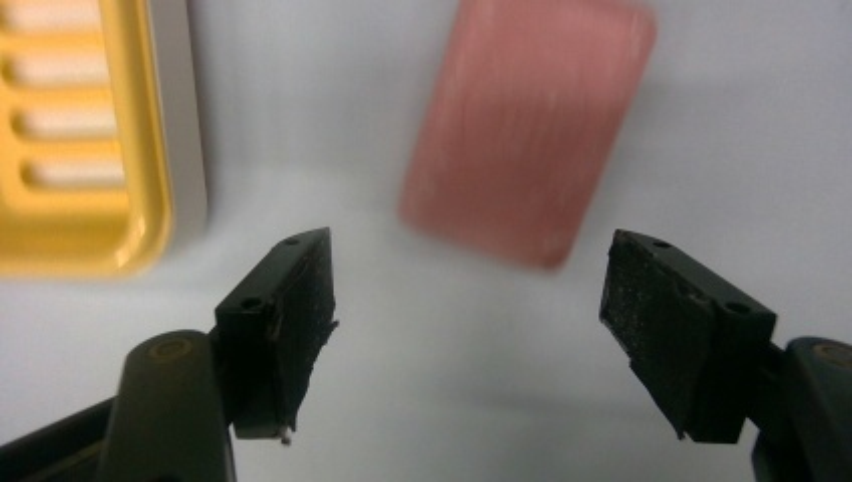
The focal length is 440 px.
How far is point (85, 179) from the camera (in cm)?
14.8
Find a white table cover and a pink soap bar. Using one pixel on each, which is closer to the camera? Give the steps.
White table cover: pixel (764, 131), depth: about 13.8 cm
Pink soap bar: pixel (527, 125), depth: about 11.5 cm
Depths: 11.5 < 13.8
Closer to the camera: pink soap bar
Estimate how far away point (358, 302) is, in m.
0.161
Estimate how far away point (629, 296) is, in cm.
9.3
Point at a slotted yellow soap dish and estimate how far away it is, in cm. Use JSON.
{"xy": [81, 141], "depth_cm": 14.6}
